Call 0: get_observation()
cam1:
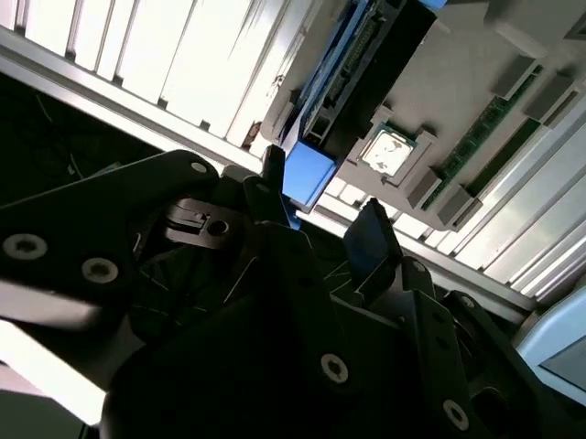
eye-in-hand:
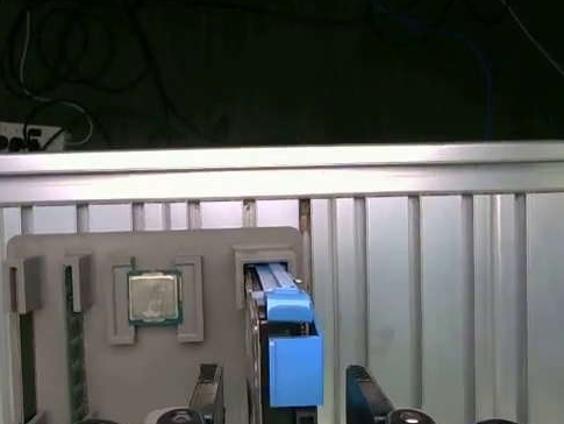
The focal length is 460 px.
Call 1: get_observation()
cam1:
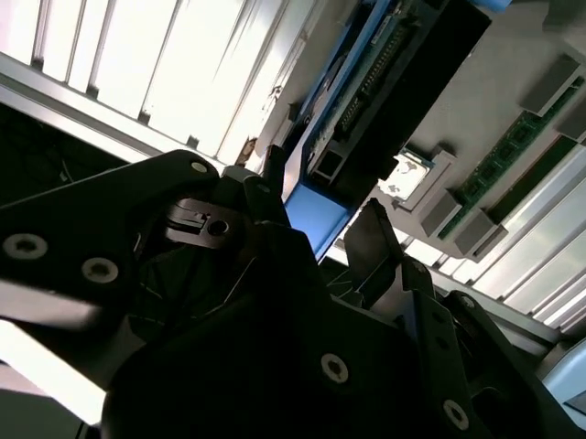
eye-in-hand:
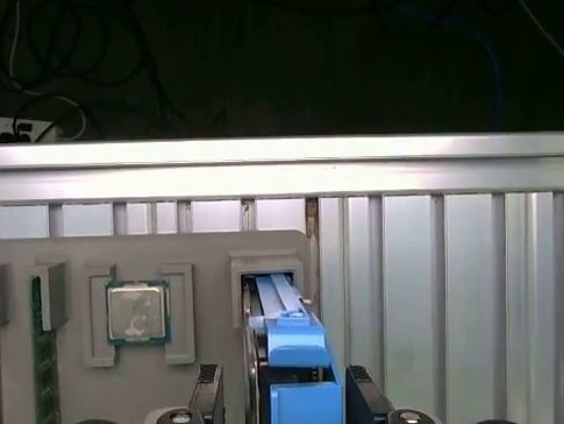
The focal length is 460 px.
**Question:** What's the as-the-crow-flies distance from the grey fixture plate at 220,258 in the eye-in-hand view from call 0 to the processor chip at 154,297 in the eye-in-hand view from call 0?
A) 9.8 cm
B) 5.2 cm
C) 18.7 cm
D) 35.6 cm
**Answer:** B) 5.2 cm

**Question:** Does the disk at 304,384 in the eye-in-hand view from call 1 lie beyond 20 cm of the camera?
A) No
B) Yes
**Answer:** A) No

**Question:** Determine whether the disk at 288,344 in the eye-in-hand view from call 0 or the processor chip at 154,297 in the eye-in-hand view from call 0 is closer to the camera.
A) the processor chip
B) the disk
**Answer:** B) the disk

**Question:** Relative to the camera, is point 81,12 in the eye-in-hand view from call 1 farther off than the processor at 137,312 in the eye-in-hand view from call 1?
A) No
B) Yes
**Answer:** B) Yes

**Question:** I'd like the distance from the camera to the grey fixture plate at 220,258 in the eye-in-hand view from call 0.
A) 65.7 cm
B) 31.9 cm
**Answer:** B) 31.9 cm

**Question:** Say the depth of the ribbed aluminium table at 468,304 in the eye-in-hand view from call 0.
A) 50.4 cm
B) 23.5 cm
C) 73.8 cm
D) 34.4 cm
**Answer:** D) 34.4 cm

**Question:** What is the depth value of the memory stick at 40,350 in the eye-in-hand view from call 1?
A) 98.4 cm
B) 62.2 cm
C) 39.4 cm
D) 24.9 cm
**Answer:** D) 24.9 cm

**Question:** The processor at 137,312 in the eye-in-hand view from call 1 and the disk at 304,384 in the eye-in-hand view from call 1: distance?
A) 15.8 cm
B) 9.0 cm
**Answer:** A) 15.8 cm

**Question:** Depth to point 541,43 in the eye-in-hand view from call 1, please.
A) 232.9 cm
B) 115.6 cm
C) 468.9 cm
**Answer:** B) 115.6 cm

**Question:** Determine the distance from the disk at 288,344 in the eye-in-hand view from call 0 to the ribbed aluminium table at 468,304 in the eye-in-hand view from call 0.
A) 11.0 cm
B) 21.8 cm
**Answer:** B) 21.8 cm

